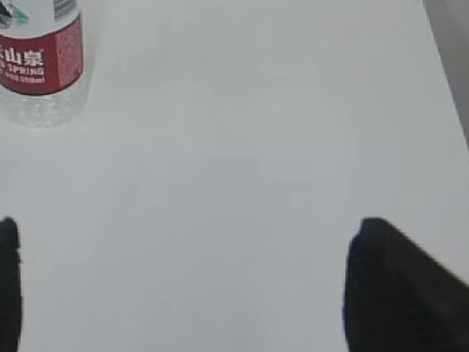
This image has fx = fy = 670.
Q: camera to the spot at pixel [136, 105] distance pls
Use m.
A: 0.496 meters
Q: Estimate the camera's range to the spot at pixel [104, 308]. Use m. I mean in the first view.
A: 0.392 meters
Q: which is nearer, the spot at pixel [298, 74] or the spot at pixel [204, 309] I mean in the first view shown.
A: The spot at pixel [204, 309]
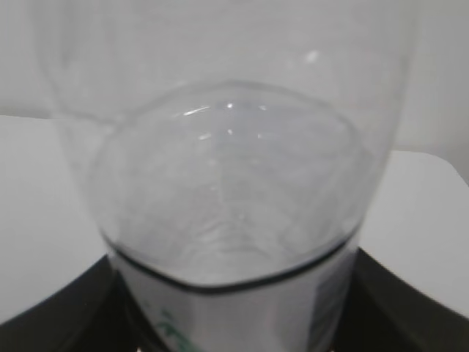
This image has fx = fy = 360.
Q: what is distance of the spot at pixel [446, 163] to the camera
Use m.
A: 0.449 meters
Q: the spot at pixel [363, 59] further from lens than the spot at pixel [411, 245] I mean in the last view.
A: Yep
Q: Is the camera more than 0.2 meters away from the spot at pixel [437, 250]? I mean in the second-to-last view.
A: Yep
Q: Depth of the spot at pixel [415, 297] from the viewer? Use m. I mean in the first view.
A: 0.094 meters
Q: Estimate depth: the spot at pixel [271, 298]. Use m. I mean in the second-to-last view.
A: 0.410 meters
